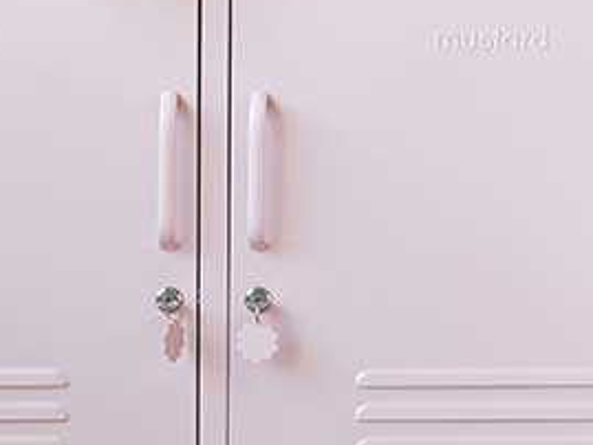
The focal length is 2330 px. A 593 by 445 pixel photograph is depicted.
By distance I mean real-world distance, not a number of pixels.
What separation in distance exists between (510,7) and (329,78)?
0.17m

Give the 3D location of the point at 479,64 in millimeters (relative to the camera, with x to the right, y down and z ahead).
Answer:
(163, -141, 2076)

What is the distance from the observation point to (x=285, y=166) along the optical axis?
2.10 metres

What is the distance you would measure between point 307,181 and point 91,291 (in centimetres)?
22

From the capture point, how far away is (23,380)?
213 cm

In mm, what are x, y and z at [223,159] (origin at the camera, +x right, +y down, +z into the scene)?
(-65, -57, 2105)

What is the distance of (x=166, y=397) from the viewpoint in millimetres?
2133

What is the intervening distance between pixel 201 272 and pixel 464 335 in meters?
0.24

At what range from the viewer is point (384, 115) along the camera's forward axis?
82.3 inches

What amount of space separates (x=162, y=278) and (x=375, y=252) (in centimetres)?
19

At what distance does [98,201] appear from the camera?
2.11 metres

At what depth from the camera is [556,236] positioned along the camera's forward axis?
2.10 metres

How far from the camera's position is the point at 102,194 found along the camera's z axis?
2.11 m

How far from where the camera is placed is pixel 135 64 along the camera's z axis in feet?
6.86

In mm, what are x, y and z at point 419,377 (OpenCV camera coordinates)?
(112, 141, 2114)

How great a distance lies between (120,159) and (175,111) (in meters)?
0.07

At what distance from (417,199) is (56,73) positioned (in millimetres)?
342

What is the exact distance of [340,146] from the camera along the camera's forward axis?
82.6 inches
